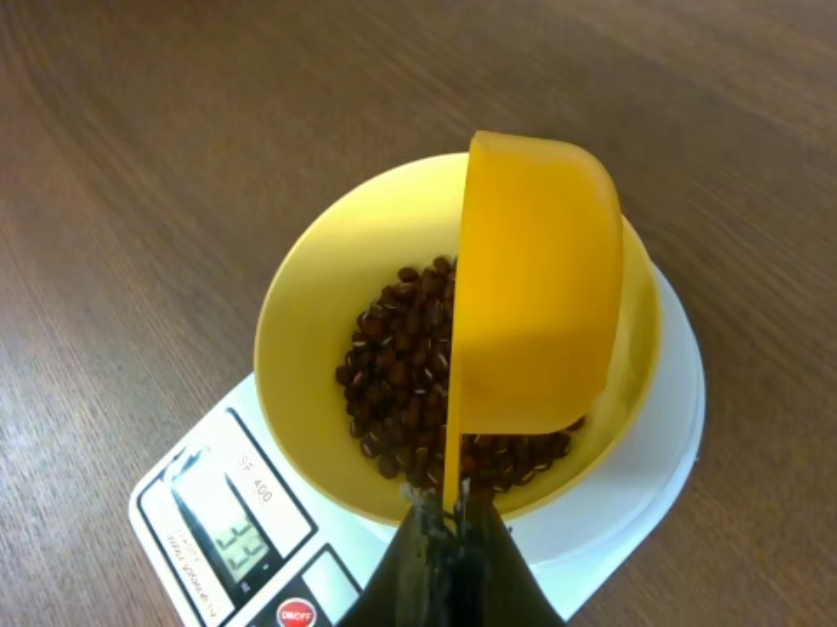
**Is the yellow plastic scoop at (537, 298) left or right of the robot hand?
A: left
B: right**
B

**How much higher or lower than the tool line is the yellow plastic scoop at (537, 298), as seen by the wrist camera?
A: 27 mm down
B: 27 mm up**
B

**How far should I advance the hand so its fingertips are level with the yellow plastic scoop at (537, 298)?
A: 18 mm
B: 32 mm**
B

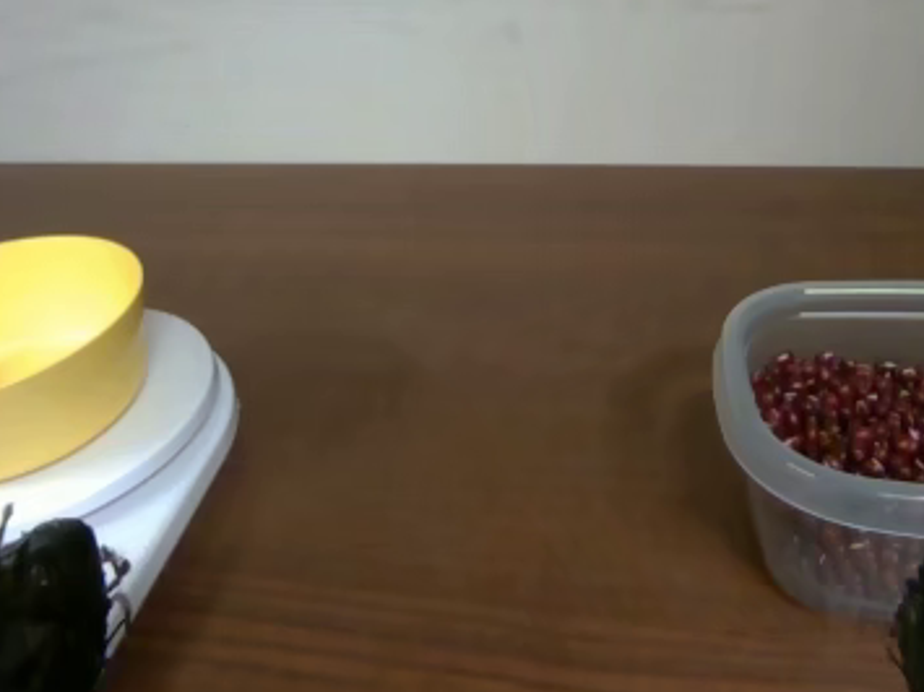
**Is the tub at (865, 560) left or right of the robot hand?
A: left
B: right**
B

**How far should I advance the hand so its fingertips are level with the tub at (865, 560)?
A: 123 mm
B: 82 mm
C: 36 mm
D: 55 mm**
A

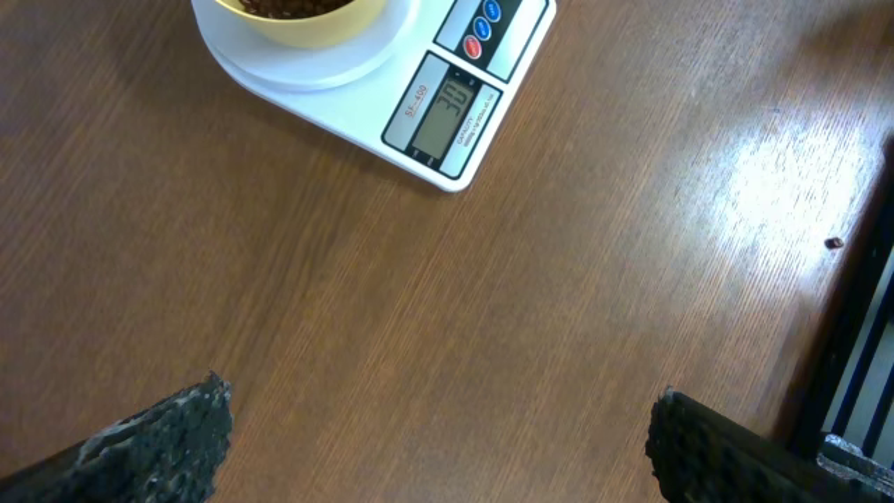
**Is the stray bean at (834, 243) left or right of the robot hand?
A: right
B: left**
A

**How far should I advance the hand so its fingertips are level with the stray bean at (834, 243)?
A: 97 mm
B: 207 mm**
B

